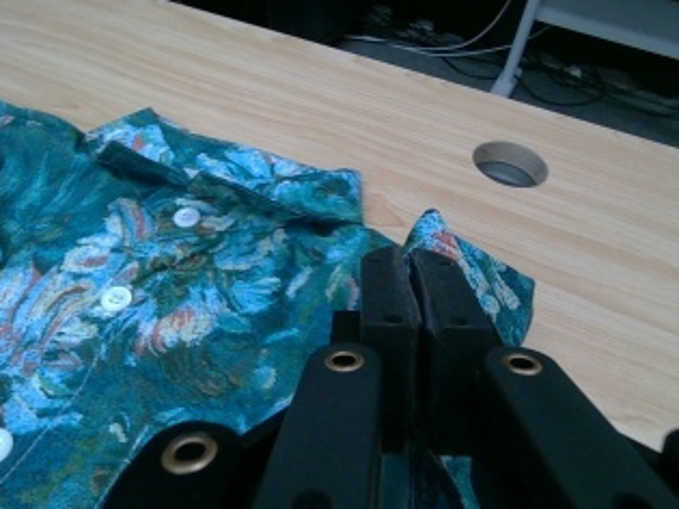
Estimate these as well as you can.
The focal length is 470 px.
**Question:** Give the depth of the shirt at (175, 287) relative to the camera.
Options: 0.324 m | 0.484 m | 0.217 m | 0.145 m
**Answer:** 0.217 m

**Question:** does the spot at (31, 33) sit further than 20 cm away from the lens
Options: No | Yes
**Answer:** Yes

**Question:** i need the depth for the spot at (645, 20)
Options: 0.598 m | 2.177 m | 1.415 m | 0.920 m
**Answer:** 1.415 m

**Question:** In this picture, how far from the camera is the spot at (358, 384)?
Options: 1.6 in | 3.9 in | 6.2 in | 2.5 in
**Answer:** 2.5 in

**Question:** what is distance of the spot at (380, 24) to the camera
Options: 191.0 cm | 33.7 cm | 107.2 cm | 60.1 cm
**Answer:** 191.0 cm

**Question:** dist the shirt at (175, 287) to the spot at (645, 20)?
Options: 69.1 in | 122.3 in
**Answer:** 69.1 in

